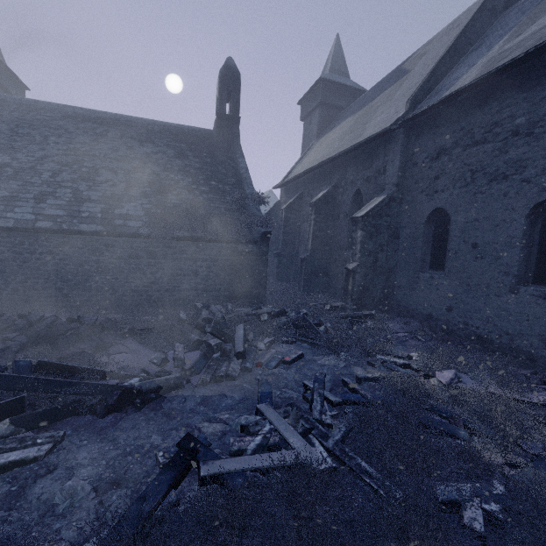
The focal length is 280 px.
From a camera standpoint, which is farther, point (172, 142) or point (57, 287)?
point (172, 142)

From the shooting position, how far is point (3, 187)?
381 inches

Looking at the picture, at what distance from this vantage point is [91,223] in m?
9.64

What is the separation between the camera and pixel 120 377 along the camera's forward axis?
16.8 feet

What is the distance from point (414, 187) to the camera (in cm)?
970

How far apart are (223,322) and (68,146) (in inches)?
432

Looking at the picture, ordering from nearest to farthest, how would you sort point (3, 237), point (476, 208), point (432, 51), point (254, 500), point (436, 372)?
1. point (254, 500)
2. point (436, 372)
3. point (476, 208)
4. point (3, 237)
5. point (432, 51)

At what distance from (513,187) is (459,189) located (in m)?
1.43

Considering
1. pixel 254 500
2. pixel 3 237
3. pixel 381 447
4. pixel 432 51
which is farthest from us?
pixel 432 51

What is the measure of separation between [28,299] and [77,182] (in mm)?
4605

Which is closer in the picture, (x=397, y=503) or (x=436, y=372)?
(x=397, y=503)

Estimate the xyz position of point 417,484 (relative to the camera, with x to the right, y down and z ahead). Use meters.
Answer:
(1.61, 2.36, 3.14)

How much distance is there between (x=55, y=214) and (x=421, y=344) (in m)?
12.4

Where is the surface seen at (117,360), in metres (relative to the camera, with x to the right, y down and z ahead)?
(-3.12, 1.76, 5.66)

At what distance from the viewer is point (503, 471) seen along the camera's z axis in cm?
337

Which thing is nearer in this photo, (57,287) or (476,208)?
(476,208)

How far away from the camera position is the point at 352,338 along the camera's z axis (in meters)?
7.56

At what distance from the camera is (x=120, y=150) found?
12756 mm

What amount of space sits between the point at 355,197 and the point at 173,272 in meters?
8.54

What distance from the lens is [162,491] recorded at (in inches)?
114

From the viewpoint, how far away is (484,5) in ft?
33.8

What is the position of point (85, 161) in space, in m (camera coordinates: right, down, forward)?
(-7.80, -4.63, 11.65)

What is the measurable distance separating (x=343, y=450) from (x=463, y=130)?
896 cm
